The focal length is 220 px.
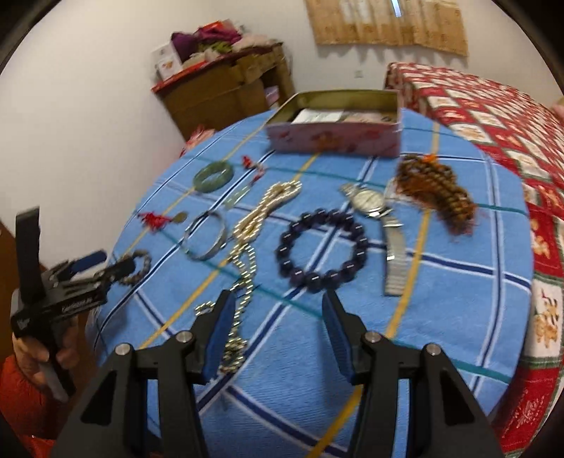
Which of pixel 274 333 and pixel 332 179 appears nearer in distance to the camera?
pixel 274 333

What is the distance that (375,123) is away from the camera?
0.676 feet

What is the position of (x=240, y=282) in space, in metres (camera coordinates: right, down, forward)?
(-0.030, 0.036, 0.183)

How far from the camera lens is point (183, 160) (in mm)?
394

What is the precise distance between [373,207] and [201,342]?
18.3 cm

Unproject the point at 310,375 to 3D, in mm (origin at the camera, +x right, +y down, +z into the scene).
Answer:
(22, 84, 116)

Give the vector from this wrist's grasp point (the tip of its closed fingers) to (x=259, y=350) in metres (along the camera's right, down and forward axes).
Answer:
(-0.012, 0.040, 0.008)

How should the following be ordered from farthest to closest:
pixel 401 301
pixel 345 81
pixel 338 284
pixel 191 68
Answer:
pixel 345 81 → pixel 191 68 → pixel 338 284 → pixel 401 301

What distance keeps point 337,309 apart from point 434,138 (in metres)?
0.29

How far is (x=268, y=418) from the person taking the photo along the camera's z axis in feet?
0.33

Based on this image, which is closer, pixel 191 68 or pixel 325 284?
pixel 325 284

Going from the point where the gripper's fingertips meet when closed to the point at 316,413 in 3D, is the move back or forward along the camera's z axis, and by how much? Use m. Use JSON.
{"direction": "back", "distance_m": 0.033}

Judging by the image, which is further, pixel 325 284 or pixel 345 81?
pixel 345 81

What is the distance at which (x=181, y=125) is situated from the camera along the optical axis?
1.25m

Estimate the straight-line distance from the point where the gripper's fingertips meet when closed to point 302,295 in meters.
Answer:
0.04

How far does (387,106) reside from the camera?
0.29 meters

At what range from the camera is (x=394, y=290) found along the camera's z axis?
5.34 inches

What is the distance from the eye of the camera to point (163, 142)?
120.3 cm

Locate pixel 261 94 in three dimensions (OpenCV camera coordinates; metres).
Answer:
(-0.090, -0.962, 1.183)

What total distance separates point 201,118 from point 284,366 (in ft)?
4.76

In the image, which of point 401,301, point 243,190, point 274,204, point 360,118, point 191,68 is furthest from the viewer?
point 191,68

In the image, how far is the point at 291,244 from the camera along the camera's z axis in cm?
19.4

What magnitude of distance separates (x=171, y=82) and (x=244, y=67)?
469 millimetres

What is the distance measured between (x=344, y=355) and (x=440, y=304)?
96 millimetres

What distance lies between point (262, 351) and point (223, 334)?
5.9 centimetres

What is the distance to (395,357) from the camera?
62mm

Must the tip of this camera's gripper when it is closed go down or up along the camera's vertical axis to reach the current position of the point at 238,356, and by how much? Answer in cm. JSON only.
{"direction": "down", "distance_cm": 4.5}
